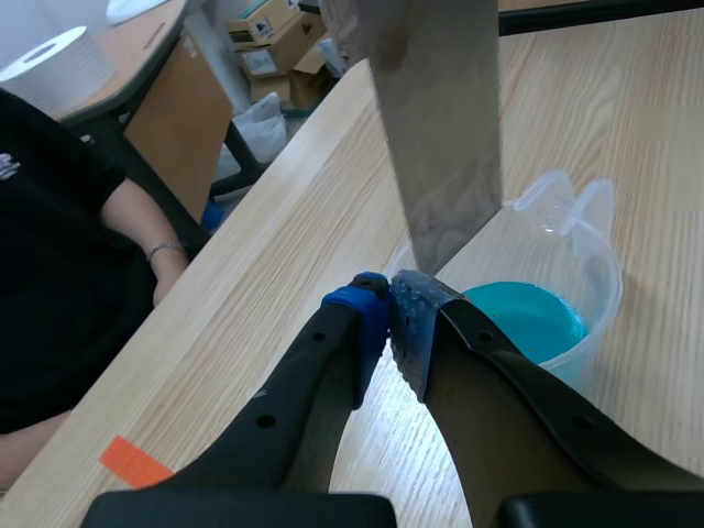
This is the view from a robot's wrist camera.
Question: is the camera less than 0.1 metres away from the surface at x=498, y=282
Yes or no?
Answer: No.

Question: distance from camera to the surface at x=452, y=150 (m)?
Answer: 0.115 metres.

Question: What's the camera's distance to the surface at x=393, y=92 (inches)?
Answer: 3.6 inches.

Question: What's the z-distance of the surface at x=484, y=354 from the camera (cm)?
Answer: 8.3 centimetres.

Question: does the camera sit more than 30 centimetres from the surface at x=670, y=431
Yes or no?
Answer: No.

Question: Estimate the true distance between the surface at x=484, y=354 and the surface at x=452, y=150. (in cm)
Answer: 5.8 centimetres.

